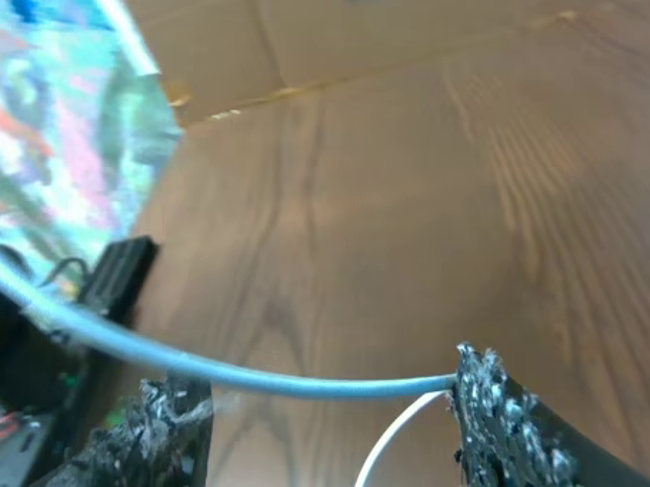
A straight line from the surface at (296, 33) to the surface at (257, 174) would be 0.274 m long.
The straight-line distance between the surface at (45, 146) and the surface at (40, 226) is 0.216 m.
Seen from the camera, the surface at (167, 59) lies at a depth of 0.780 m.
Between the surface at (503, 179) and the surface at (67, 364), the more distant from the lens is the surface at (503, 179).
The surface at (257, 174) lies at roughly 0.622 m from the camera.
